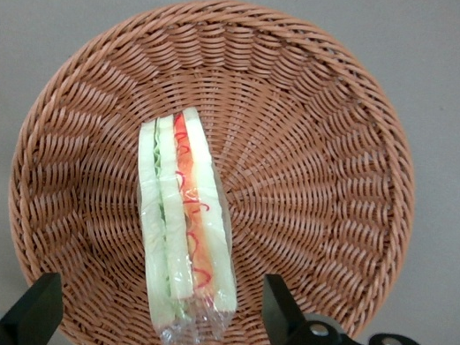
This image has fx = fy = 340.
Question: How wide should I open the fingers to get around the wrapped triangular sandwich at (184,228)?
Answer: 5.3 cm.

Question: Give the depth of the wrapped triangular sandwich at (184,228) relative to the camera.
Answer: 20.0 cm.

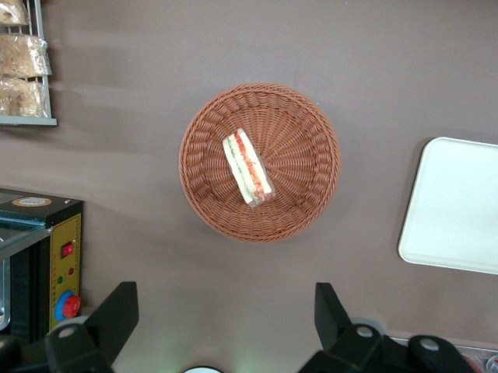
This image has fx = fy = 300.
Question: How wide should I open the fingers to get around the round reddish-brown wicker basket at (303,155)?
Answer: 29.3 cm.

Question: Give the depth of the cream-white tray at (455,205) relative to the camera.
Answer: 61.3 cm.

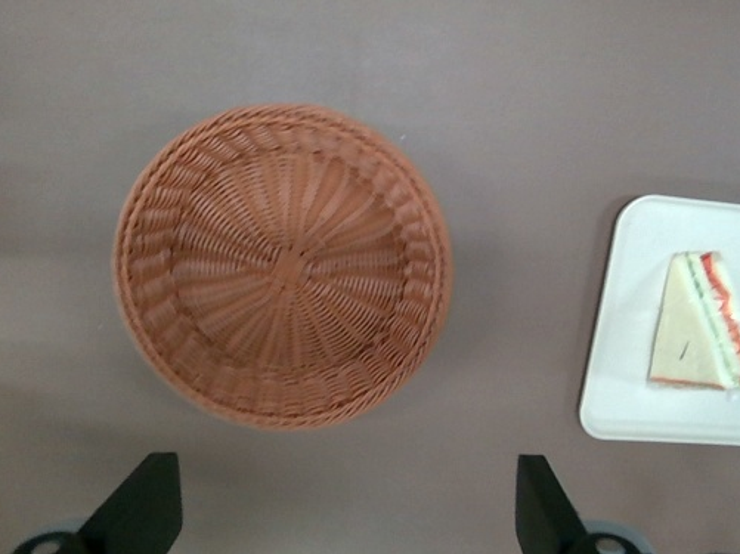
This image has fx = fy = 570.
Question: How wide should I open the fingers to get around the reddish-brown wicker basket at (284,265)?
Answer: 29.2 cm.

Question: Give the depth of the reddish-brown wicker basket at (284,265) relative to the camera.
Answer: 54.1 cm.

